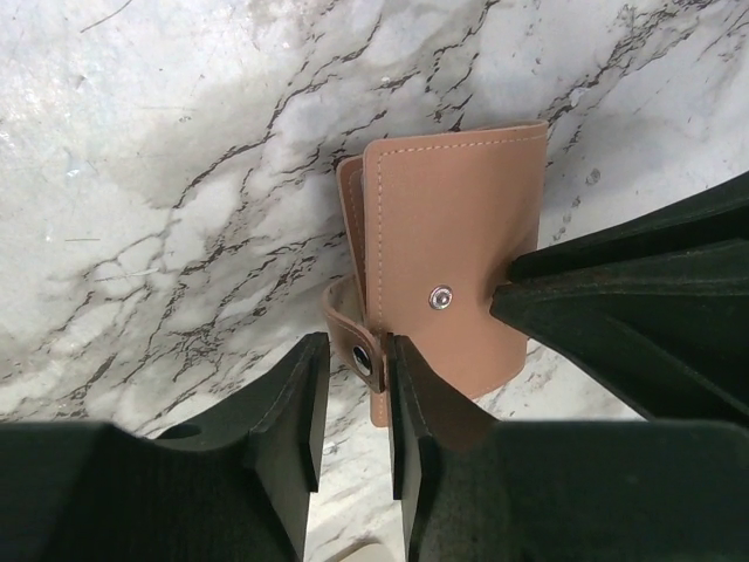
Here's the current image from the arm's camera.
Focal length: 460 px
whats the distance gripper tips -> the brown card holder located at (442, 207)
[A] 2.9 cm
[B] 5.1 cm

B

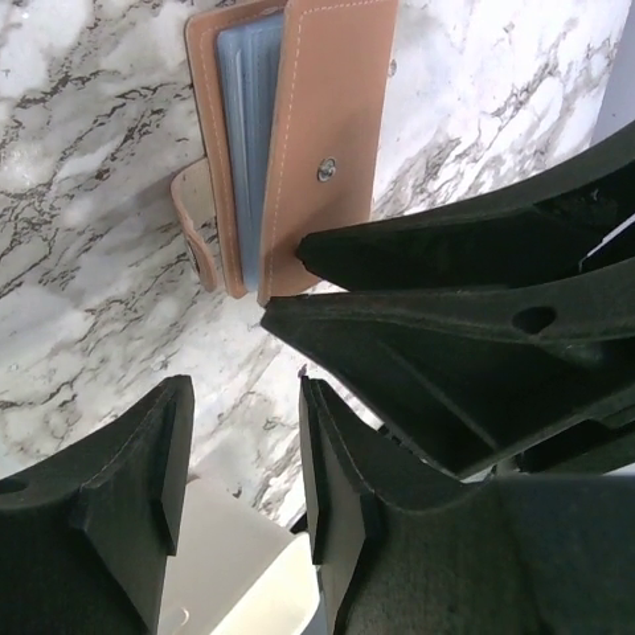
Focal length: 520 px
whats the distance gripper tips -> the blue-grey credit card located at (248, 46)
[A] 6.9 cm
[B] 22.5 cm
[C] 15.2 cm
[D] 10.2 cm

D

